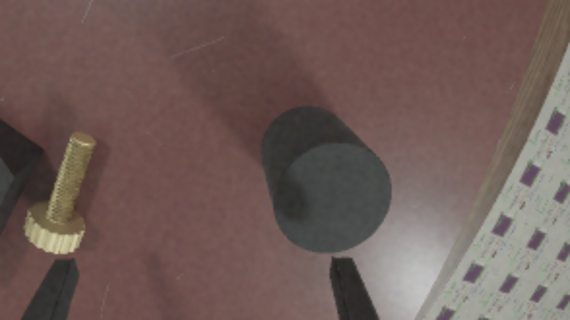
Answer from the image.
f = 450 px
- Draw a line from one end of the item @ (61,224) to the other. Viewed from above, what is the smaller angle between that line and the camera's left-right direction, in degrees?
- 63 deg.
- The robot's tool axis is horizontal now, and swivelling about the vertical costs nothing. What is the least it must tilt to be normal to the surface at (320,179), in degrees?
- 90 deg.
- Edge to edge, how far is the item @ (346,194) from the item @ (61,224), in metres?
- 0.061 m.
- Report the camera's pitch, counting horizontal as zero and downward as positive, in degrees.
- 69 deg.
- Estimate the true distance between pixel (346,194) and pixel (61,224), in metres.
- 0.107 m.
